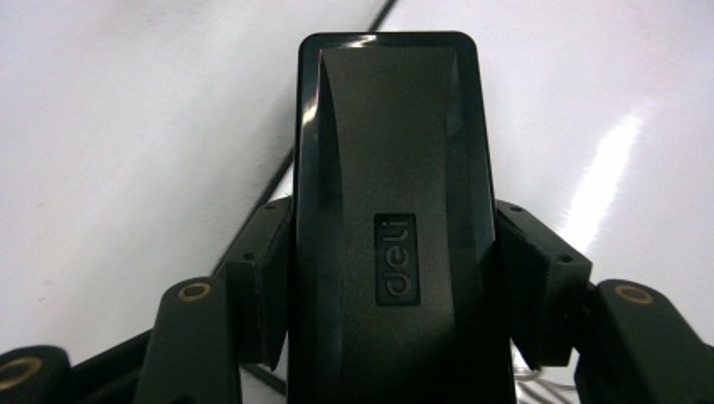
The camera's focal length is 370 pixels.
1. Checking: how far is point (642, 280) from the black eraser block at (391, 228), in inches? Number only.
3.5
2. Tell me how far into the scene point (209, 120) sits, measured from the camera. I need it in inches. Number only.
5.3
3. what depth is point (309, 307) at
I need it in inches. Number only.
2.8
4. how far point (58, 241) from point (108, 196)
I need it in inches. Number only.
0.9
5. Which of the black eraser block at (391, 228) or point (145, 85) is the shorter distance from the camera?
black eraser block at (391, 228)
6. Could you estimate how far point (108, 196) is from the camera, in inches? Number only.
5.1
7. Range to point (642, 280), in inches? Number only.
4.4
